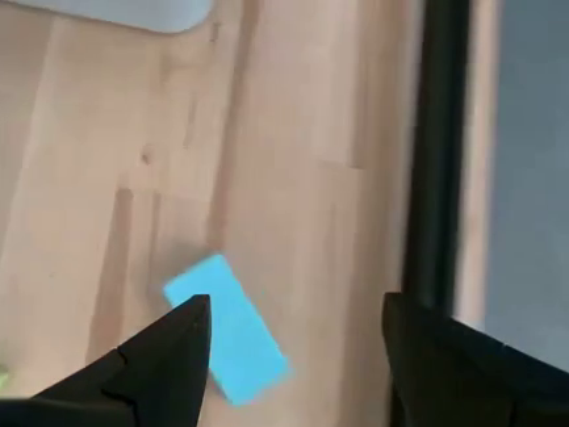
vertical error from the gripper axis to the black frame rail located at (440, 157), wrist view: 19 millimeters up
left or right from the jaws to the black frame rail located at (440, 157): Right
forward gap from the jaw tips along the gripper's pointing direction to the small cyan block located at (226, 333): 61 millimeters
Hand cam up/down from the gripper's centerline for the small cyan block located at (226, 333): Down
lateral gap from the jaws to the small cyan block located at (226, 333): 26 millimeters to the left
